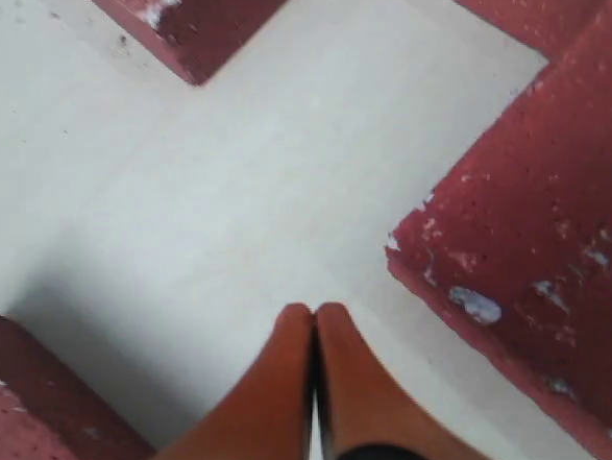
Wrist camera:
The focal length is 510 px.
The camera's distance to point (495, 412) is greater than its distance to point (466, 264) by 38 millimetres.
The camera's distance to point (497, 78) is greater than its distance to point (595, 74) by 61 millimetres.
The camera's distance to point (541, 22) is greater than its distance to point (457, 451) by 137 millimetres.
